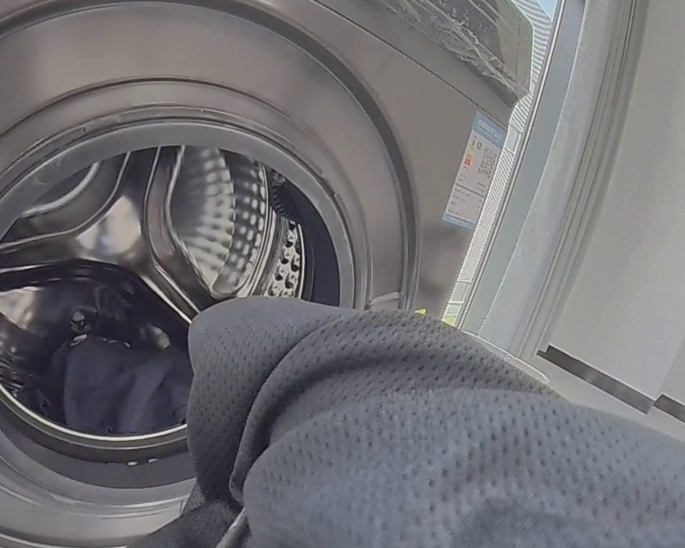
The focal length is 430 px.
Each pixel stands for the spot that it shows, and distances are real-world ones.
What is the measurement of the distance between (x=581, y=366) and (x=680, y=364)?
0.55 m

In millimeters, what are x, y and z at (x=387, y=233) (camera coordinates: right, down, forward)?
(40, -36, 377)

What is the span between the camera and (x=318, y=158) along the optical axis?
30.5 centimetres

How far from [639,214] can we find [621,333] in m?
0.64

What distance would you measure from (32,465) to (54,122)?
0.24 metres

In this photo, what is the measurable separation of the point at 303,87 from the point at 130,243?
344 millimetres

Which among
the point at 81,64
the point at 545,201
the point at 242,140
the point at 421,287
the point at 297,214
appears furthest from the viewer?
the point at 545,201

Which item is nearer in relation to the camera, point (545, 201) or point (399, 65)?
point (399, 65)

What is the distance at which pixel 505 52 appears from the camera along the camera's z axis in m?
0.37

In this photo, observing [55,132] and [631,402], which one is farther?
[631,402]

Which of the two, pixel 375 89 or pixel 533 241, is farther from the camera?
pixel 533 241

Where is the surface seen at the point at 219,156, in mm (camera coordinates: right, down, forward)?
(-170, -164, 563)

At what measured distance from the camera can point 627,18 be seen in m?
1.74

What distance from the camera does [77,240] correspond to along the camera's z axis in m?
0.46

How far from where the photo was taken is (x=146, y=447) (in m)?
0.37

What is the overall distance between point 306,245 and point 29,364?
443 millimetres

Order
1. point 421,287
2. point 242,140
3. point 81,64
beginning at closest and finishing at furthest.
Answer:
point 81,64
point 242,140
point 421,287

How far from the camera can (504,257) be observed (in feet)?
6.32

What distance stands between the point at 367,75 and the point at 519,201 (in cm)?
178.3

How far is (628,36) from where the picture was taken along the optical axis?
179.6 cm

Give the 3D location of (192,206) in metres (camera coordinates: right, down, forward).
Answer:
(-0.205, -0.094, 0.554)

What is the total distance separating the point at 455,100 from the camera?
0.36 meters

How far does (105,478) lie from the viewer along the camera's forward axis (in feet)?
1.00
